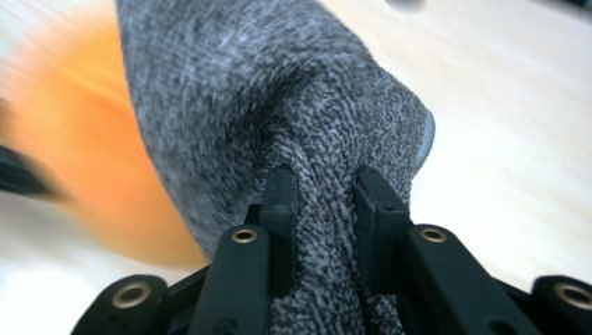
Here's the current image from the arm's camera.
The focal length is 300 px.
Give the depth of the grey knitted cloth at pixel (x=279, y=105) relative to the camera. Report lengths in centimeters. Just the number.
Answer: 9.6
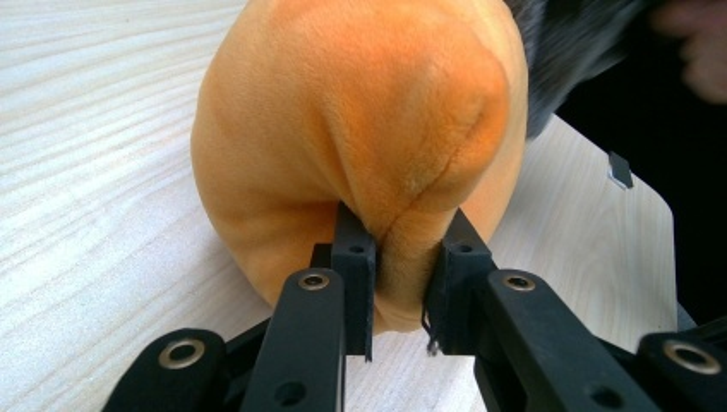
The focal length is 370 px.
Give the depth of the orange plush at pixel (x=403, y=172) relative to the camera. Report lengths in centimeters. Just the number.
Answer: 7.2
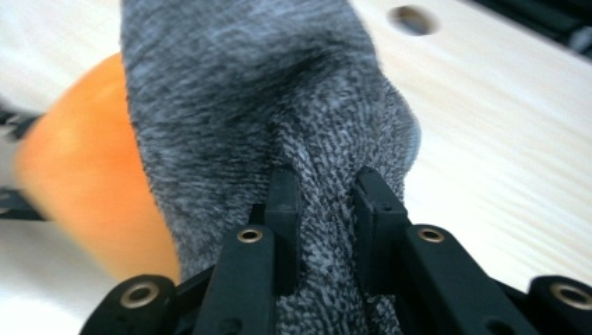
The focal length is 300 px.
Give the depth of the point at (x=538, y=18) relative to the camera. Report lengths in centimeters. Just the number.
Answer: 125.6
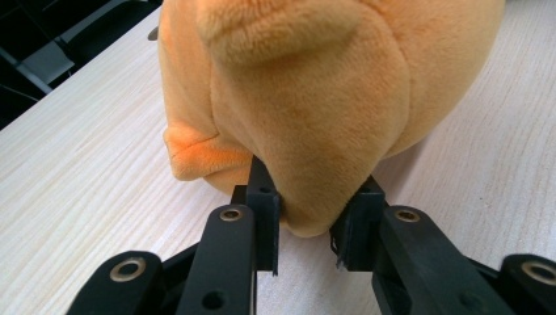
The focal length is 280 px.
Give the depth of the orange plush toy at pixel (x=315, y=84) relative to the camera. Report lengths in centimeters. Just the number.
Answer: 7.1
